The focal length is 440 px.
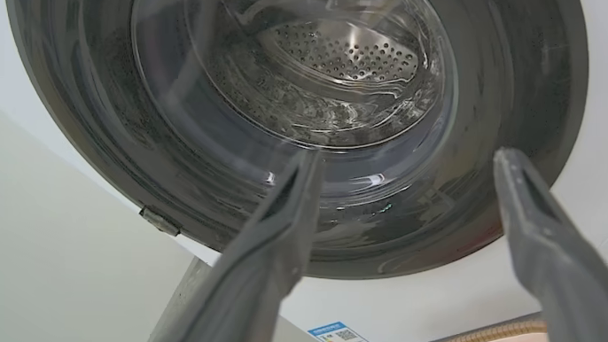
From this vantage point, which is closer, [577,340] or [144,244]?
[577,340]

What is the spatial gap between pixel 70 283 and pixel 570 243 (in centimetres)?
137.7

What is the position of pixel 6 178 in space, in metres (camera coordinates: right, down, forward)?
(-0.724, 0.014, 1.249)

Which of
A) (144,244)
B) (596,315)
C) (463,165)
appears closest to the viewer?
(596,315)

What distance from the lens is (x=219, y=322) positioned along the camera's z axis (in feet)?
0.26

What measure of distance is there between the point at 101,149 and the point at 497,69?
40.9 cm

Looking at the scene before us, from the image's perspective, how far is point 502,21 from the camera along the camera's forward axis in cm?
29.5

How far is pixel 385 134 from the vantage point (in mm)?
476

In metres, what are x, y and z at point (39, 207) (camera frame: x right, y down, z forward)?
(-0.662, 0.089, 1.278)

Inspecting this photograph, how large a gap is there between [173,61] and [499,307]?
51.5 cm

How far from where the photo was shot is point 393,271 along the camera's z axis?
0.51 meters

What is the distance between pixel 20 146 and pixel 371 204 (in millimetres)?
1139

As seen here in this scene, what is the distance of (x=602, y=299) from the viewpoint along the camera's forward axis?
65 millimetres

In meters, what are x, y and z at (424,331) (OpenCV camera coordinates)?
(0.182, 0.247, 0.668)

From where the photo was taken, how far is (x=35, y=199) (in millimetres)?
1275

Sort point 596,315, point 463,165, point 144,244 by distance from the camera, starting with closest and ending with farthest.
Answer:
point 596,315, point 463,165, point 144,244

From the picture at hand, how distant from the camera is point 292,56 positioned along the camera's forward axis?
1.506 ft

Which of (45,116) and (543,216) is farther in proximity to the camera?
(45,116)

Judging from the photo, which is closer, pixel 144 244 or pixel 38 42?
pixel 38 42

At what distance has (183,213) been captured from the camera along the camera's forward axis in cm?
54.4

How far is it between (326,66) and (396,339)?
1.533 feet

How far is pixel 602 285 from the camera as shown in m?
0.07

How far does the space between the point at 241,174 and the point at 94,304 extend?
0.96 m
